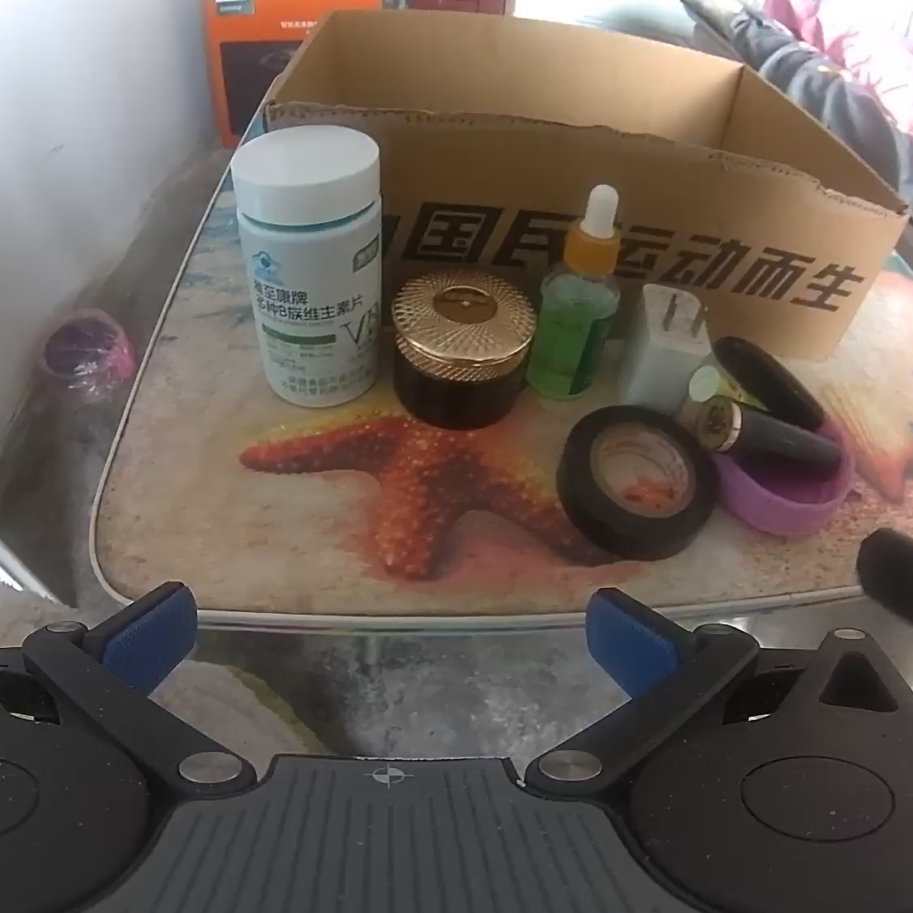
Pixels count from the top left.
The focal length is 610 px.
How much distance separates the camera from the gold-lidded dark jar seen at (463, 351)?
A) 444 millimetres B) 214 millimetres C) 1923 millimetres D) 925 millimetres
B)
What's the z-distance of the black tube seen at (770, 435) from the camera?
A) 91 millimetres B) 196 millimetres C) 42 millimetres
B)
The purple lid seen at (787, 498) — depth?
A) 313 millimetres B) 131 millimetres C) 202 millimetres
C)
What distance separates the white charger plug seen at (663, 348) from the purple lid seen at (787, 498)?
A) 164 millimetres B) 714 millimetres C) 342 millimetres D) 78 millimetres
D)
